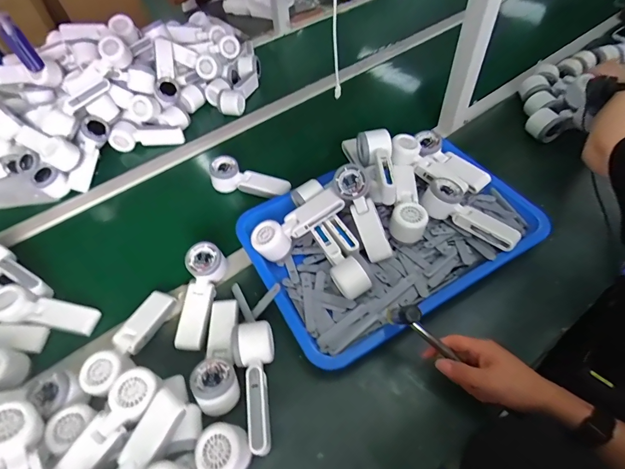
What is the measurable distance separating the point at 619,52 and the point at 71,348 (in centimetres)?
134.5

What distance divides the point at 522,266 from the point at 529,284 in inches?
1.40

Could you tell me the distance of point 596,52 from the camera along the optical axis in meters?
0.878

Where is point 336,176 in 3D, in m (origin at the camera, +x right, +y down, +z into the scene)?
(0.041, -0.097, 0.599)

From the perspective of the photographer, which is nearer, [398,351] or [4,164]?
[398,351]

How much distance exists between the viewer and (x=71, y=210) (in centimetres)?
78.1

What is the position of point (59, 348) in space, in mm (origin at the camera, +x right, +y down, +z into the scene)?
(-420, 190, 589)

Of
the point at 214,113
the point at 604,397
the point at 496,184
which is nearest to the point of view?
the point at 604,397

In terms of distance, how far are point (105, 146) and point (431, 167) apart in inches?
29.43

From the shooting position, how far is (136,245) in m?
0.962

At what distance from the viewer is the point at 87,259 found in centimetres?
90.9

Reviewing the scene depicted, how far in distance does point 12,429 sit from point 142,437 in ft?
0.473

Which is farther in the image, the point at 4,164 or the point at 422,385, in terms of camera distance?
the point at 4,164

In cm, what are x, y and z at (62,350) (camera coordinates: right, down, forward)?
(-41.6, 19.3, 59.0)

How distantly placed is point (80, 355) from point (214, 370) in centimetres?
23.6

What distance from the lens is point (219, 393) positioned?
469 millimetres

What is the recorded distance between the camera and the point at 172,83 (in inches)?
35.19

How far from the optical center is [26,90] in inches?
34.92

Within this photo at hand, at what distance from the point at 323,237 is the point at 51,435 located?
0.451m

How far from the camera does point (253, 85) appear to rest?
3.282ft

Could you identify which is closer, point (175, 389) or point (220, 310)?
point (175, 389)

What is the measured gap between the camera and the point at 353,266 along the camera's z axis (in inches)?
21.73

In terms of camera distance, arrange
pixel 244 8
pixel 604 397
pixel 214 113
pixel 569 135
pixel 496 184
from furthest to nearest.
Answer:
pixel 244 8, pixel 214 113, pixel 569 135, pixel 496 184, pixel 604 397
